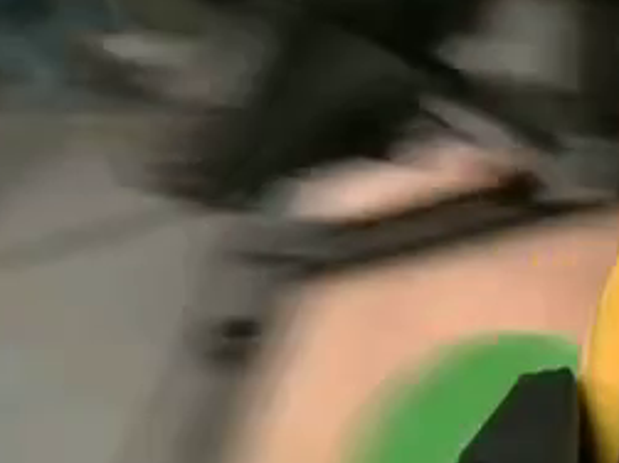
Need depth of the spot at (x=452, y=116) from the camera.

28.7 centimetres

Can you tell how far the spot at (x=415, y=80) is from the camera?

28.1 centimetres

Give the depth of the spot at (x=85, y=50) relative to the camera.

477.2 centimetres

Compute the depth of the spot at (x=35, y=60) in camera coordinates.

496.5 centimetres

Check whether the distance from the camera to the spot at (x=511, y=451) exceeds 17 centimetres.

No

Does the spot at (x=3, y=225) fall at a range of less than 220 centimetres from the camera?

No

